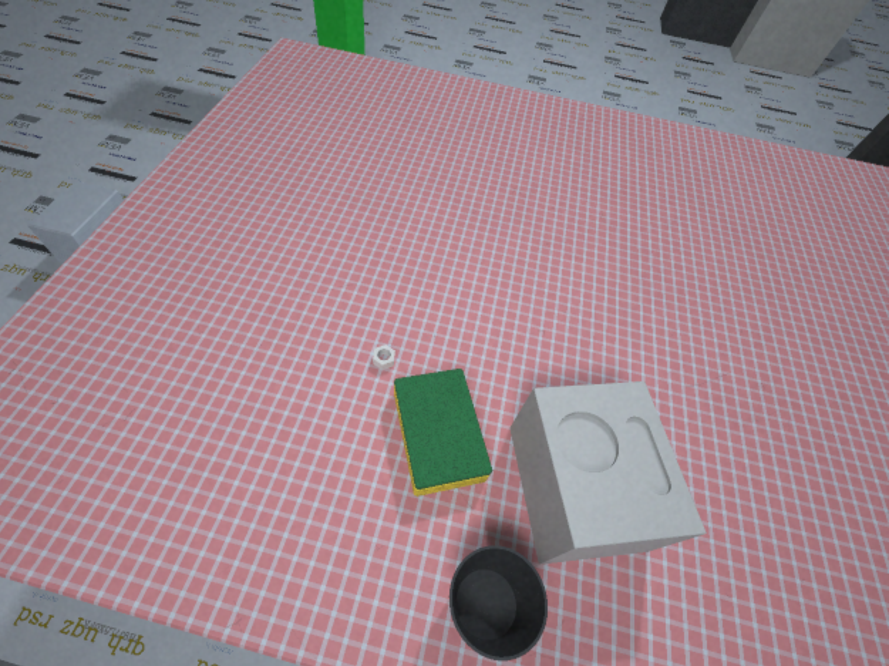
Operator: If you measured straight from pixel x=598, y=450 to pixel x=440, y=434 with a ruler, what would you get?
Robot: about 5 in
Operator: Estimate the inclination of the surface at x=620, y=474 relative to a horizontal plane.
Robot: about 0 degrees
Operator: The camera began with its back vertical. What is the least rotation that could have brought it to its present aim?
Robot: about 55 degrees
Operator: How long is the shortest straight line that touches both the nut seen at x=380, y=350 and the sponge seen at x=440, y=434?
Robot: about 1 in
